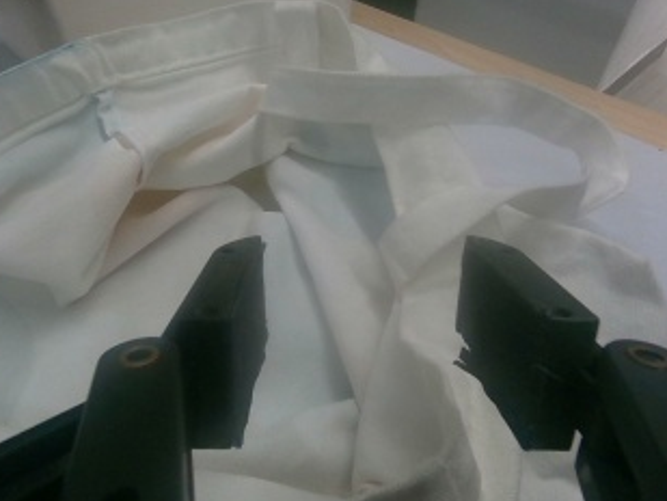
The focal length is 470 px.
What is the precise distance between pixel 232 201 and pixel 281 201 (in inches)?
1.39

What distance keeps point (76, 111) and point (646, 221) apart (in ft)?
1.101

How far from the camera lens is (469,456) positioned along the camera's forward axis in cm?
11.2

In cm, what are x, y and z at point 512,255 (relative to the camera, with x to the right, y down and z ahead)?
(3.5, 0.1, 9.2)

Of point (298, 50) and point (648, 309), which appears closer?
point (648, 309)

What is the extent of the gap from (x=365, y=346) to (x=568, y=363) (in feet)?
0.418

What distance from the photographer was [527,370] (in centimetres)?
7.8

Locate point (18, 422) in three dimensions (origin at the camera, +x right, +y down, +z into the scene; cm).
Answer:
(-12.4, 6.7, 18.0)

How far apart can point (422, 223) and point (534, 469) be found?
101 millimetres

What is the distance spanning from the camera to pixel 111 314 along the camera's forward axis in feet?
0.723

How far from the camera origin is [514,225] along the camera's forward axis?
208 millimetres

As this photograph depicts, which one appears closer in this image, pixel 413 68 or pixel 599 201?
pixel 599 201

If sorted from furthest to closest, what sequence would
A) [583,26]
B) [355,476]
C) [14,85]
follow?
[583,26] → [14,85] → [355,476]

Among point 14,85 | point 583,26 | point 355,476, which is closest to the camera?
point 355,476

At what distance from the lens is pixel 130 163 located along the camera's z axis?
214mm

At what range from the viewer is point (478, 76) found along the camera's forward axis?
0.711 ft

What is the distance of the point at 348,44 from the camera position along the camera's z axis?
24.1 centimetres

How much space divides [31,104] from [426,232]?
0.188 meters

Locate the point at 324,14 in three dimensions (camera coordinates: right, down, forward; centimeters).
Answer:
(-0.5, -12.8, 25.3)

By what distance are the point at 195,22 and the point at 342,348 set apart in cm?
19.1

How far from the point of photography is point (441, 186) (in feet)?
0.688

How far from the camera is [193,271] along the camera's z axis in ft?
0.790

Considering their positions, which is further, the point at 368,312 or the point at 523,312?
the point at 368,312
